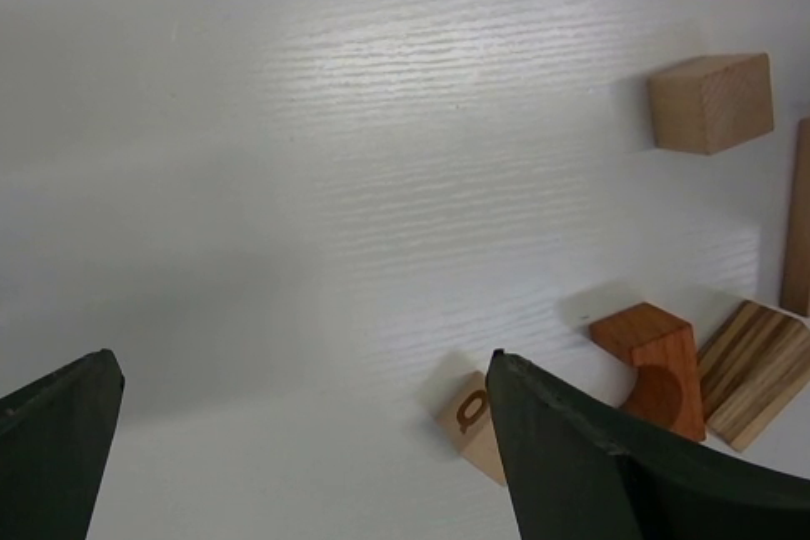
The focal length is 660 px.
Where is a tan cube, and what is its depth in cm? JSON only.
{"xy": [465, 419], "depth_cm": 27.2}
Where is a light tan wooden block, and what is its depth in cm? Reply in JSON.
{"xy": [710, 102], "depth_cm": 23.7}
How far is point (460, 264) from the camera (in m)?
0.268
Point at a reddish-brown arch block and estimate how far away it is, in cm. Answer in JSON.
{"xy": [650, 339], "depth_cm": 26.5}
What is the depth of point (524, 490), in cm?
12.1
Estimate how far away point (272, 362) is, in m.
0.264
